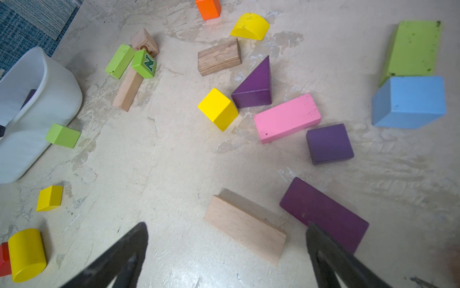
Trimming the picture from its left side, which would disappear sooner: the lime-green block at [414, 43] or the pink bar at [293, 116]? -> The pink bar.
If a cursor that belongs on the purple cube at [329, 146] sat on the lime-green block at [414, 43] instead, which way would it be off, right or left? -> Right.
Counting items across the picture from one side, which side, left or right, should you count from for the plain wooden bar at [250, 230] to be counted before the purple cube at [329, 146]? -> Left.
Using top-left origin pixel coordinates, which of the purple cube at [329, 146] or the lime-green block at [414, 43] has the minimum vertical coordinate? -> The lime-green block.
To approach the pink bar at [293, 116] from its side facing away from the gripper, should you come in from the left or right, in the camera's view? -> Right.
